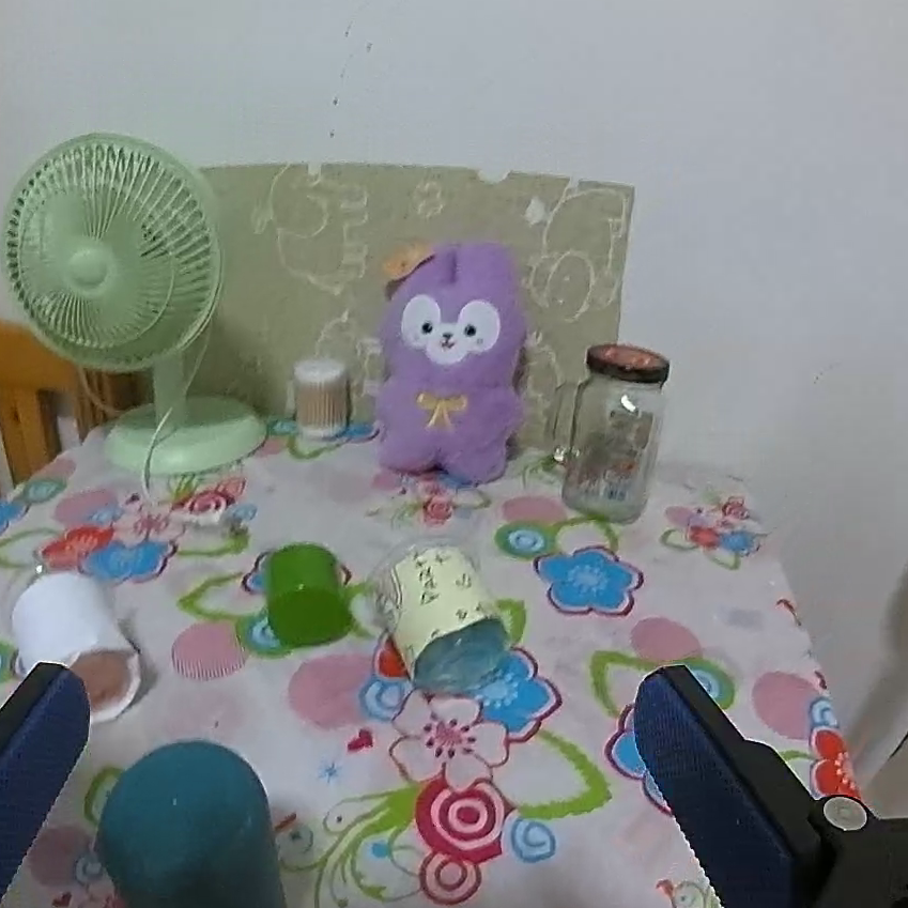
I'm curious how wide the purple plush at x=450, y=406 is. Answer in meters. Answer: 0.12
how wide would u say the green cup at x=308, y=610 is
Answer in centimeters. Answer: 5
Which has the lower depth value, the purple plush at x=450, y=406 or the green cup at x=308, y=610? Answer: green cup
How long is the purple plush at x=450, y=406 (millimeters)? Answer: 219
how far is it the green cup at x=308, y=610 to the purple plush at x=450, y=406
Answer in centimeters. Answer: 26
